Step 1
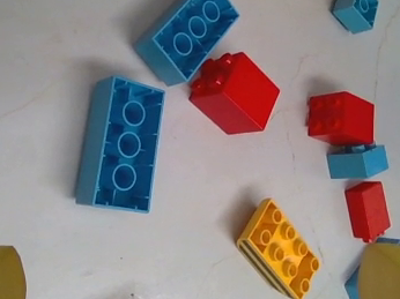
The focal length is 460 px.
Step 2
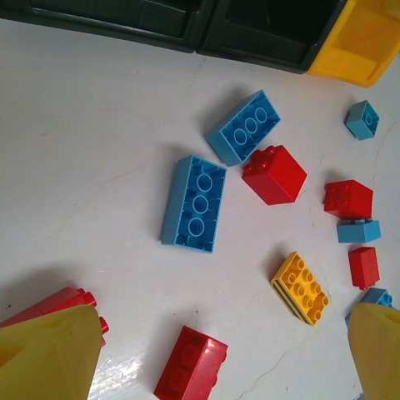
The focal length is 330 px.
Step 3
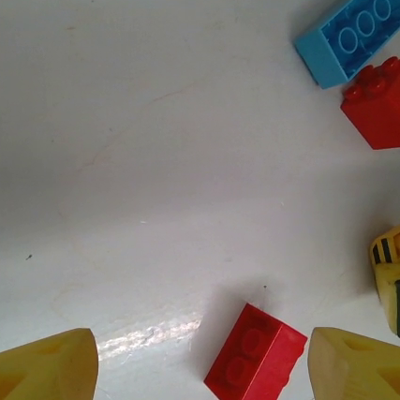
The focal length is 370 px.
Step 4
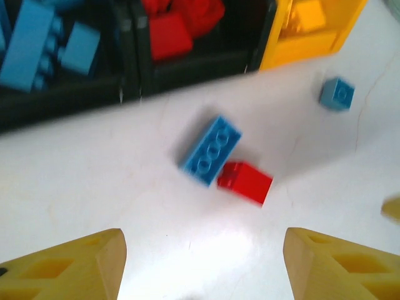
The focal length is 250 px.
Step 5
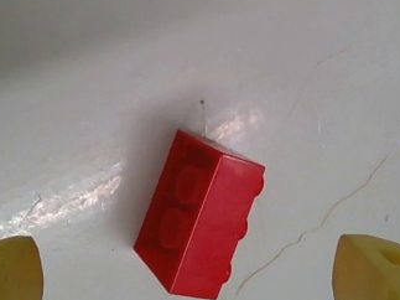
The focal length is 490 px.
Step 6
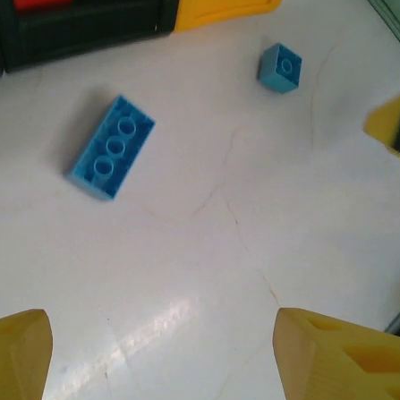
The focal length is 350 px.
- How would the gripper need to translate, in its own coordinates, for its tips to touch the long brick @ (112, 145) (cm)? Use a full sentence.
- To bring the fingertips to the long brick @ (112, 145), the gripper must move 3.1 cm to the left, 0.2 cm up and 15.3 cm forward.
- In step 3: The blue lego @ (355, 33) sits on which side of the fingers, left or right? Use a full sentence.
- The side of the gripper that the blue lego @ (355, 33) is on is the right.
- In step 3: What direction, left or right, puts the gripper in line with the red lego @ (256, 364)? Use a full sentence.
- With respect to the fingers, the red lego @ (256, 364) is located on the right.
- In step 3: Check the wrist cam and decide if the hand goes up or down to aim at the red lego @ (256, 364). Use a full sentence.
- Per the wrist feed, pointing the jaws at the red lego @ (256, 364) needs a move down.
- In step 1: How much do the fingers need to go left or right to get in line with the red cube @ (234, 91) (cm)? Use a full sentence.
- The left/right gap between the gripper fingers and the red cube @ (234, 91) measures 2.6 cm to the right.
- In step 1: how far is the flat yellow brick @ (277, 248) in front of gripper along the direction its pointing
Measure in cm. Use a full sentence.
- The remaining forward travel before the fingers are even with the flat yellow brick @ (277, 248) is 14.2 cm.
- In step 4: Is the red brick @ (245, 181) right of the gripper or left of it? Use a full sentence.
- To bring the tool in line with the red brick @ (245, 181), nudge it right.
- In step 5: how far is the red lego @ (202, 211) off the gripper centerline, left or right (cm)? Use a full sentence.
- The sideways correction needed to align the end effector with the red lego @ (202, 211) is 0.5 cm to the right.
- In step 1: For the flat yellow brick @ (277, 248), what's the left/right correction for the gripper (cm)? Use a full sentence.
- The side offset from the fingertips to the flat yellow brick @ (277, 248) works out to 5.5 cm to the right.
